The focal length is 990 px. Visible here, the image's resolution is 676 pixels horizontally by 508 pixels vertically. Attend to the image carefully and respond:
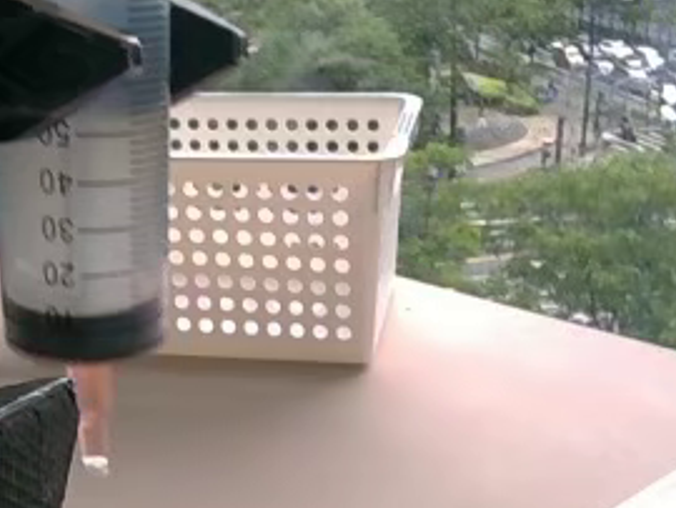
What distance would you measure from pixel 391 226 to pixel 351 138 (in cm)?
10.8

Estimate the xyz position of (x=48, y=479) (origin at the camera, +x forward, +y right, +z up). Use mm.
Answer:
(90, -27, -21)

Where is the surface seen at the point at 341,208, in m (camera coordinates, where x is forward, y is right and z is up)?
(0.534, 0.001, 0.023)

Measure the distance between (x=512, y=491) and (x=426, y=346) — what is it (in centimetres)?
14.5

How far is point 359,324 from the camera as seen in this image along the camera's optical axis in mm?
534

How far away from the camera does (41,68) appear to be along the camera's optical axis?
0.679 ft

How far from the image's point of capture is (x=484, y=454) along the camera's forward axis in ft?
1.455

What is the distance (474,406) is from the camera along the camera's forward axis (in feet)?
1.594

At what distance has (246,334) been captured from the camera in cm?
55.3

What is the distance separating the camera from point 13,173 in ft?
0.794

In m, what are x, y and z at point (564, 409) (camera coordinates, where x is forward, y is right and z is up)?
(0.480, 0.109, -0.076)

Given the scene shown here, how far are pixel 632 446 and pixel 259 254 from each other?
22.2 centimetres

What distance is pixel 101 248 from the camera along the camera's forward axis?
0.249 meters

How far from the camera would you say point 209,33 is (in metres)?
0.284

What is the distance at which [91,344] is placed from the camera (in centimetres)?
25.8
